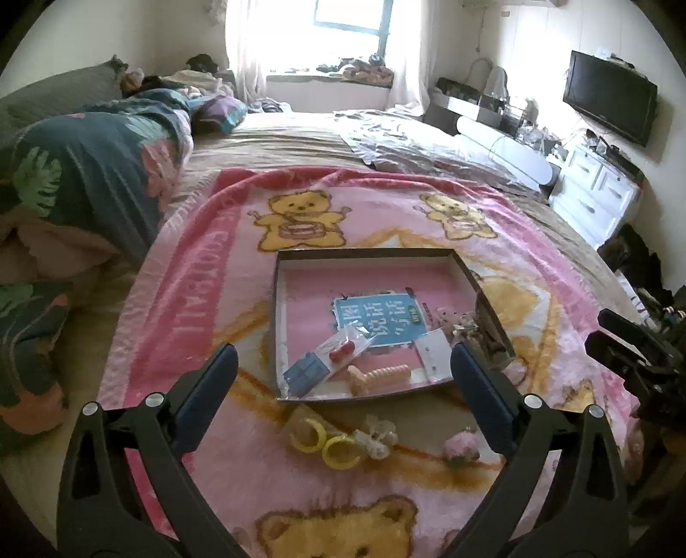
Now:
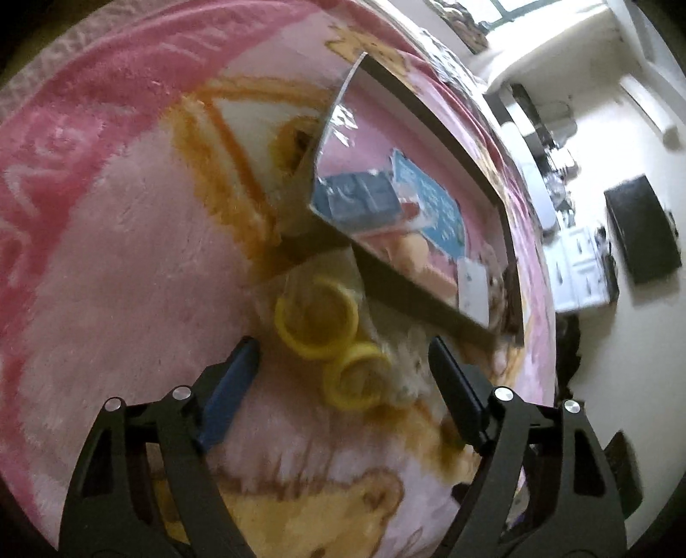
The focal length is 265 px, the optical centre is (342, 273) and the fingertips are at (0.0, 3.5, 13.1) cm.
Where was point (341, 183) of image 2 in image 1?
[290, 374]
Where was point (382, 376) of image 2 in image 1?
[356, 447]
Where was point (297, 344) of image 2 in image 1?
[305, 448]
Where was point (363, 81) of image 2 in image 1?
[290, 265]
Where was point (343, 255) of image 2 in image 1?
[302, 408]
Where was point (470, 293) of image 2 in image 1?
[433, 359]
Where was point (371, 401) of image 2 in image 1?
[357, 461]
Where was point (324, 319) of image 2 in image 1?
[310, 434]
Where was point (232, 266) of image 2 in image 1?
[269, 427]
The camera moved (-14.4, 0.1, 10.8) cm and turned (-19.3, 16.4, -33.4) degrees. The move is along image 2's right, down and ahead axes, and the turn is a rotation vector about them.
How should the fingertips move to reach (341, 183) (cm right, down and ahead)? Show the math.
Same point in image 1: (290, 374)
Lens distortion: too large to triangulate
Estimated depth ~ 13.0 cm
Right of the camera ~ 0.0 cm
Down from the camera ~ -4.6 cm
Offset = (right, down, depth) - fingertips = (0.0, -4.6, 13.0) - (0.0, 3.5, 13.1) = (0.0, -8.1, -0.1) cm
If I closed now, would that point be between the fingertips? no
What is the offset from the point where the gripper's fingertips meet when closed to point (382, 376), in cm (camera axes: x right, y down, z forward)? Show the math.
Same point in image 1: (356, 447)
Lens distortion: too large to triangulate
Estimated depth ~ 12.0 cm
Right of the camera ~ 1.9 cm
Down from the camera ~ 5.0 cm
Offset = (right, down, depth) - fingertips = (1.9, 5.0, 12.0) - (0.0, 3.5, 13.1) = (1.9, 1.5, -1.1) cm
If I closed now, would that point be between the fingertips? maybe
